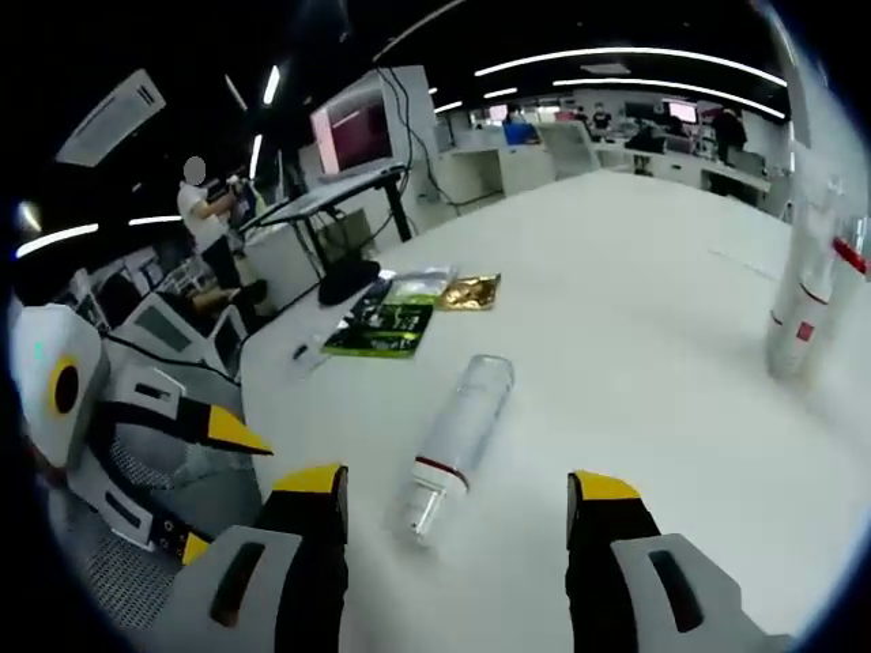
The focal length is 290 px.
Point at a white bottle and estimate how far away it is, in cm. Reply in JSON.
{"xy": [455, 445], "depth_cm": 13.7}
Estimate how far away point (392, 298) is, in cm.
32.0
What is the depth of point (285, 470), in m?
0.173
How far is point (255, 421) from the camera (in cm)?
21.8
